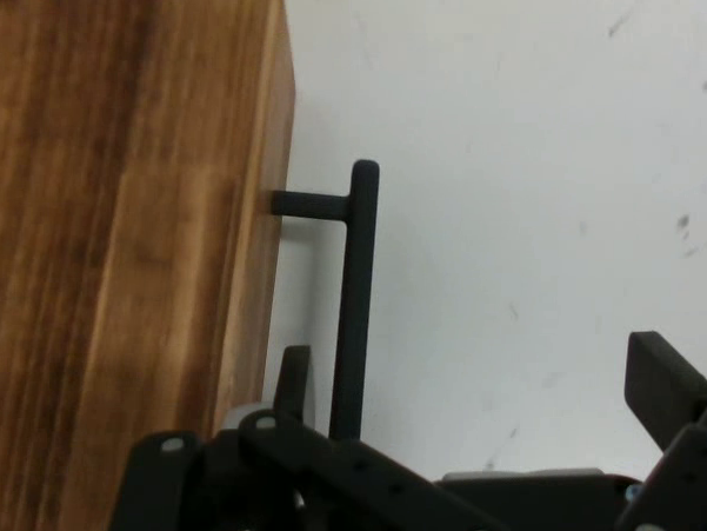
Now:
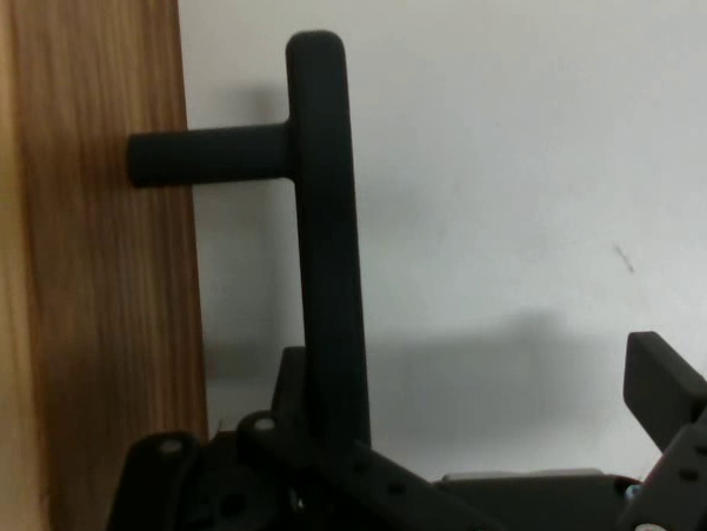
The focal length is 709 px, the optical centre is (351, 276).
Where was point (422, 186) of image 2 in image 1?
[403, 254]
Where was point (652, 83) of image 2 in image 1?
[527, 220]
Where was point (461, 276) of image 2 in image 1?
[419, 304]
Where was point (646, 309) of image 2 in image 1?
[516, 335]
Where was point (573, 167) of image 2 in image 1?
[484, 256]
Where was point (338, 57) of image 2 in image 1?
[377, 170]
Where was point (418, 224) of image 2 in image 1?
[398, 273]
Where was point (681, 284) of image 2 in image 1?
[535, 324]
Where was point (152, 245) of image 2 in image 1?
[268, 246]
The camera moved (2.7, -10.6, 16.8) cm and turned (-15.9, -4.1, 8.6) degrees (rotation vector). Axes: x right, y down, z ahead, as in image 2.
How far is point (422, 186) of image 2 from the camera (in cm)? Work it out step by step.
Same point in image 1: (403, 254)
Lens distortion: small
Without the rotation = (403, 254) rotated by (15.9, 4.1, -8.6) degrees = (439, 38)
Disparity in y = 38 − 186 = -148 px
Pixels from centre = 38 − 276 = -238 px
Depth = (focal length × move down − pixels from centre × move ahead) / disparity = (709 × (-10.6) − (-238) × 16.8) / (-148) = (-7515.4 − (-3998.4)) / (-148) = -3517 / (-148) = 23.8 cm
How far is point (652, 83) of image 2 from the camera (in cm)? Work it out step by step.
Same point in image 1: (527, 220)
Lens distortion: small
Without the rotation = (527, 220) rotated by (15.9, 4.1, -8.6) degrees = (569, -24)
Disparity in y = -24 − 83 = -107 px
Pixels from centre = -24 − 276 = -300 px
Depth = (focal length × move down − pixels from centre × move ahead) / disparity = (709 × (-10.6) − (-300) × 16.8) / (-107) = (-7515.4 − (-5040)) / (-107) = -2475.4 / (-107) = 23.1 cm
